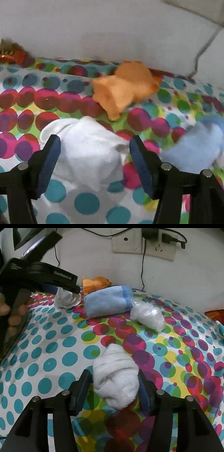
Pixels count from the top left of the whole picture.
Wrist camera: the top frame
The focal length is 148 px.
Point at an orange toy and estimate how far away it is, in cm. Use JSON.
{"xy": [123, 85], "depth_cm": 14.6}
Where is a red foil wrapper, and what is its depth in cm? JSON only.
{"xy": [8, 52], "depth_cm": 21.1}
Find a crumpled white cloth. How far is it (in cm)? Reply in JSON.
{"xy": [89, 152], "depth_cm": 11.1}
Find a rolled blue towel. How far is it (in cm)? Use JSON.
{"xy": [197, 140], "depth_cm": 11.1}
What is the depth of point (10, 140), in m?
0.147
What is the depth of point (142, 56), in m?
0.207
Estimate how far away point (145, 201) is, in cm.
11.7
